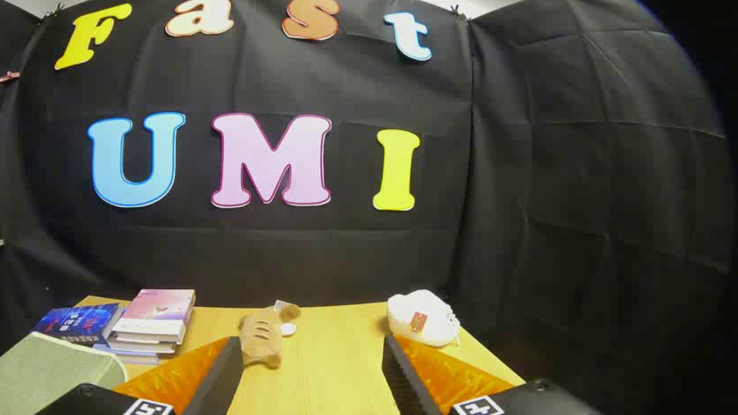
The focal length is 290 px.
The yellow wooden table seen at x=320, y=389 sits 436 millimeters from the camera.
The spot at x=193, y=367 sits 87 millimeters from the camera.
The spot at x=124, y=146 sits 625 millimeters from the camera.
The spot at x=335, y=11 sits 815 millimeters from the camera.
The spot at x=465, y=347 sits 587 millimeters from the camera.
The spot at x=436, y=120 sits 1002 millimeters from the camera.
